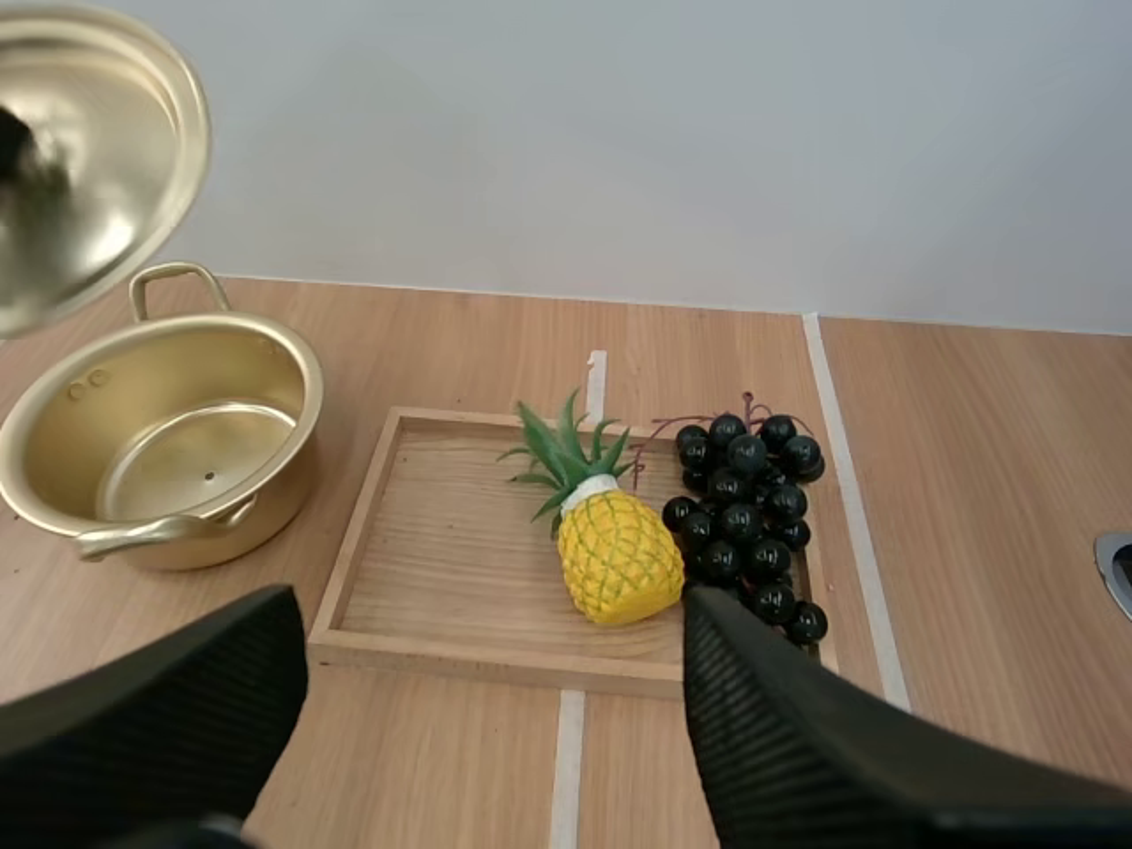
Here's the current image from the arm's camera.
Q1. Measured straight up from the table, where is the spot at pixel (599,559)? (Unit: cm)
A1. About 6.1 centimeters

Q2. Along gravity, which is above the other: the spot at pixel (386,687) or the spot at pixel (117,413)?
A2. The spot at pixel (117,413)

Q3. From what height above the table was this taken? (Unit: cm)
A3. About 35.1 centimeters

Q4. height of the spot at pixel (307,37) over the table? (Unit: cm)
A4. About 18.8 centimeters

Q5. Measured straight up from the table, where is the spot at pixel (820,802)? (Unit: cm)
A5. About 27.8 centimeters

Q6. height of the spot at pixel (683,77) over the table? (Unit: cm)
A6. About 17.5 centimeters

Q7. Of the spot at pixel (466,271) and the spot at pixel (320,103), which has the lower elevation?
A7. The spot at pixel (466,271)

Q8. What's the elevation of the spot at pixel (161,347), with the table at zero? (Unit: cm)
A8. About 6.2 centimeters

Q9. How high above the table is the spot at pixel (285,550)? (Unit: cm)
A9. About 0.0 centimeters

